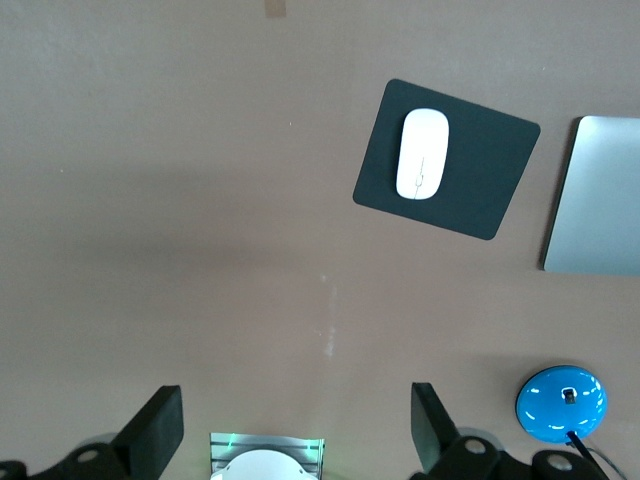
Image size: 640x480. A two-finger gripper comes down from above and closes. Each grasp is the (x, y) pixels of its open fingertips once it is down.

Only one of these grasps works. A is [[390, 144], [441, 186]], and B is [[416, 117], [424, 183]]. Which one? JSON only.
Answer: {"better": "A", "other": "too_narrow"}

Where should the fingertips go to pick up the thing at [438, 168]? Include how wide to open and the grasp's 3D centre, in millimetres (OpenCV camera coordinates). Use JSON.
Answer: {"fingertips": [[389, 151], [449, 157]], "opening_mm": 78, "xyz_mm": [124, -115, 497]}

